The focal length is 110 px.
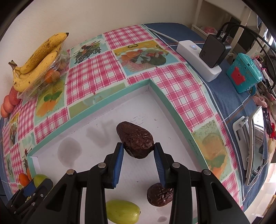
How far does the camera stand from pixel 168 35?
0.761 ft

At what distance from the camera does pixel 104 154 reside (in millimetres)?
143

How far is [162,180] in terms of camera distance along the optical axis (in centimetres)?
6.9

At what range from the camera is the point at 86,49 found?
9.07 inches

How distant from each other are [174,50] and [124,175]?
0.912ft

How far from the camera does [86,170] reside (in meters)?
0.136

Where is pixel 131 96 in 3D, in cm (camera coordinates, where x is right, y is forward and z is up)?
(-0.9, 15.9, 3.4)

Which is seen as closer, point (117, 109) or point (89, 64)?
point (117, 109)

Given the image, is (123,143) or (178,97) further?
(178,97)

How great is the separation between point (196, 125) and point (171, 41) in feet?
0.760

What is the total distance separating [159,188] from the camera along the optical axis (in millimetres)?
106

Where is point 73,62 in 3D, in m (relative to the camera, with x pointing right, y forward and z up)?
(-0.175, 0.220, 0.153)

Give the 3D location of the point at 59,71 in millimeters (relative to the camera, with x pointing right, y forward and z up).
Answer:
(-186, 183, 113)

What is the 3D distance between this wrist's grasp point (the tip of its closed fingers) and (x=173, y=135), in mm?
55

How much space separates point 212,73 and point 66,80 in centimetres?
31.5

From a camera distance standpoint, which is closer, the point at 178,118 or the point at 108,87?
the point at 178,118

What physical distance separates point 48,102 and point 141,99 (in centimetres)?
21.2

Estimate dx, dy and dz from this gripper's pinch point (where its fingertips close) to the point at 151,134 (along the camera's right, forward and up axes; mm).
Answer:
(19, 19, 14)

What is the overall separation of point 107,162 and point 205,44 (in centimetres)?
23.7

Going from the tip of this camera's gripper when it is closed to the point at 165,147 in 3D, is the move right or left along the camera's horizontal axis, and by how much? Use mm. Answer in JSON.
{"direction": "right", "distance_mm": 38}

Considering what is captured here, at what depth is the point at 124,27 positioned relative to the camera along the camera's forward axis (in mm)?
253

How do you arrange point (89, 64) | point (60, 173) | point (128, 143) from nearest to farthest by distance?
1. point (128, 143)
2. point (60, 173)
3. point (89, 64)

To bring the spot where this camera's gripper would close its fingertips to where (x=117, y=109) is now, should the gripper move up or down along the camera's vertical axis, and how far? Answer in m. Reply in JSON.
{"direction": "up", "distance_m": 0.051}

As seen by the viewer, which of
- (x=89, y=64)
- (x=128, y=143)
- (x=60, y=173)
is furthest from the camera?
(x=89, y=64)

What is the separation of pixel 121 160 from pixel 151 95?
0.361ft

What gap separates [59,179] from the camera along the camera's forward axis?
129mm

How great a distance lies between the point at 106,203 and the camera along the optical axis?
0.339 feet
